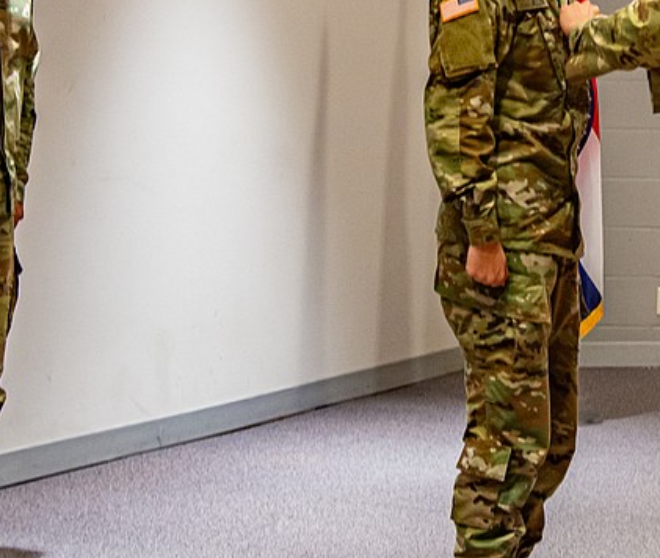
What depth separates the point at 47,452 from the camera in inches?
167

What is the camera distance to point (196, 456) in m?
4.56

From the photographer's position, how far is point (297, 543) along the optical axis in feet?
11.8

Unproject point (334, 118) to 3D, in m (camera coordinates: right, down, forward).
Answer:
(0.02, -0.57, 5.42)

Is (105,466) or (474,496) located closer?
(474,496)

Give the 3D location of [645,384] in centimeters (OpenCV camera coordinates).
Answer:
(122, 41, 595)

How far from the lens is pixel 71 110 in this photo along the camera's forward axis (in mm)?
4271

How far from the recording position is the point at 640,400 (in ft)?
18.3

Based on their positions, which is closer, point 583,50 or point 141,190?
point 583,50

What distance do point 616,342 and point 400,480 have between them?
2.47 metres

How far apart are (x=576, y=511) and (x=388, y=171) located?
214cm

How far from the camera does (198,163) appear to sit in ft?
15.7

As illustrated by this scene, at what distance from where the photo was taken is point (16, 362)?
4.13m

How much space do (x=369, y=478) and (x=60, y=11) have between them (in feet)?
5.04

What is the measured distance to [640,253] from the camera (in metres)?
6.48

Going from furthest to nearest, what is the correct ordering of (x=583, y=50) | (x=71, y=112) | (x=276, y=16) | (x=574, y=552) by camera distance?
(x=276, y=16) → (x=71, y=112) → (x=574, y=552) → (x=583, y=50)

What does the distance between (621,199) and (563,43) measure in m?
3.95

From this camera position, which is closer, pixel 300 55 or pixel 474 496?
pixel 474 496

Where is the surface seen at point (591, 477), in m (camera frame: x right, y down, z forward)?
(0.74, 0.56, 4.32)

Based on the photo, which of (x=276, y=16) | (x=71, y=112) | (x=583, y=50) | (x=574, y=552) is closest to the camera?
(x=583, y=50)

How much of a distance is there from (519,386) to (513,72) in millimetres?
530

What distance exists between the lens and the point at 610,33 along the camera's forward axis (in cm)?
244

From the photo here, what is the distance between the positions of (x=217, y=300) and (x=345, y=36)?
115cm
